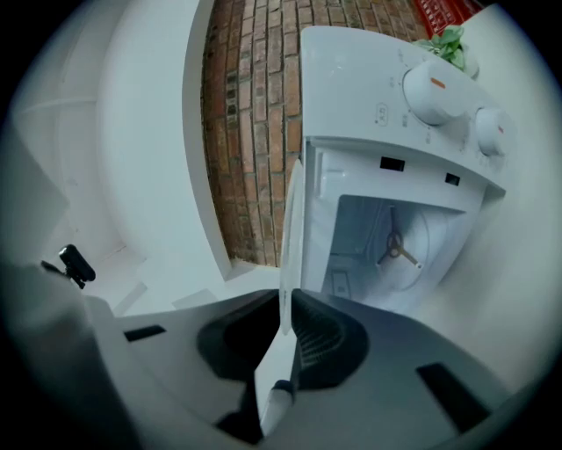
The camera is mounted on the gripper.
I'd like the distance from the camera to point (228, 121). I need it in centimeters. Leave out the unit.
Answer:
41.1
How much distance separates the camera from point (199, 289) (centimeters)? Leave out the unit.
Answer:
57.4
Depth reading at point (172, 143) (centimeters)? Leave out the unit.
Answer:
33.9
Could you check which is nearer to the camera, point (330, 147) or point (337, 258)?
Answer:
point (330, 147)
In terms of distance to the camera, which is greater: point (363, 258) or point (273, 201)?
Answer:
point (273, 201)
